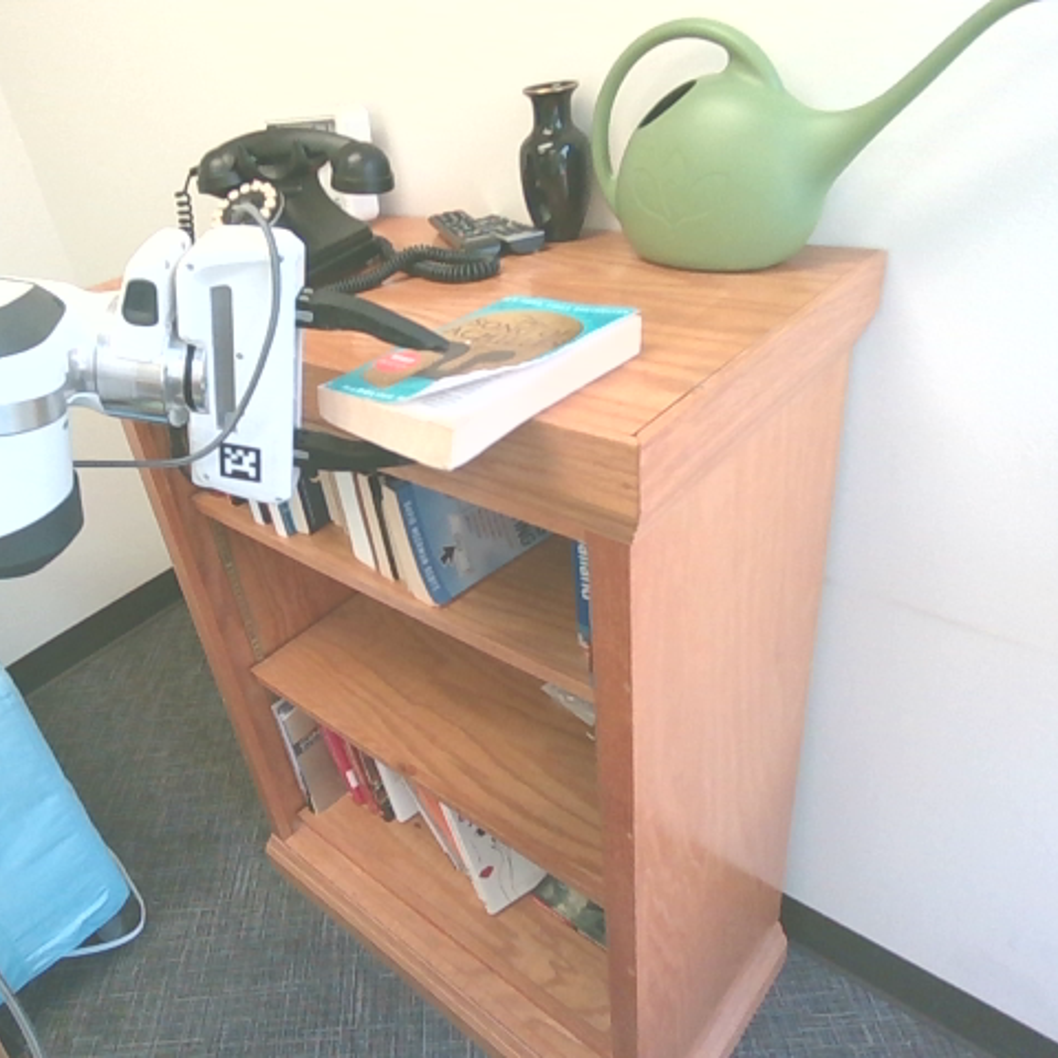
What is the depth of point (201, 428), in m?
0.614
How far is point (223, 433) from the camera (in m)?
0.617
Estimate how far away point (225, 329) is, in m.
0.565
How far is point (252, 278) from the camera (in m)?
0.538
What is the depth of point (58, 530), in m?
0.553
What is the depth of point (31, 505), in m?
0.532
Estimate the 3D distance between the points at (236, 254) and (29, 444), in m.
0.168
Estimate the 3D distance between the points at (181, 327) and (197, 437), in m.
0.092
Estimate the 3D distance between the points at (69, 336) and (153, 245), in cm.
7.8
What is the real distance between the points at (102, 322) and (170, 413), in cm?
7.2
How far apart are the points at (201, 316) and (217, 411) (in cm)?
7.3
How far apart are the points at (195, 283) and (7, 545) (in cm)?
19.9
